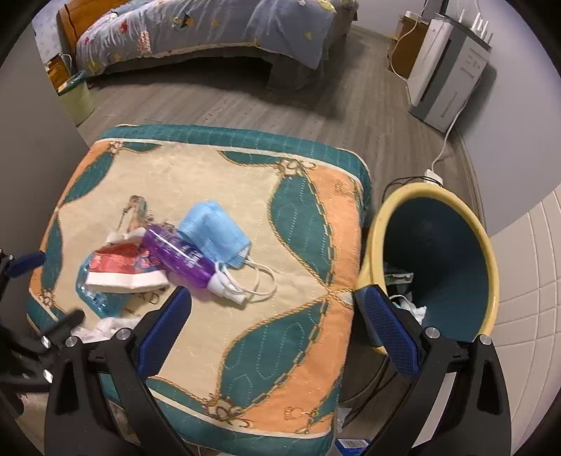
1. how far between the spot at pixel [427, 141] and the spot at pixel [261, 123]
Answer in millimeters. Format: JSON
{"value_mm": 725}
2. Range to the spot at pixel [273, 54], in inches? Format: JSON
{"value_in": 24.0}
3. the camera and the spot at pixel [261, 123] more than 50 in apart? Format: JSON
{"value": false}
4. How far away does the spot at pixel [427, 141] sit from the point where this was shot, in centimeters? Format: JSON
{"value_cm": 73.1}
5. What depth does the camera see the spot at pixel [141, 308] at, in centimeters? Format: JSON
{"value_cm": 20.0}
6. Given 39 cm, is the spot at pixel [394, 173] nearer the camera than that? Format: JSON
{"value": false}
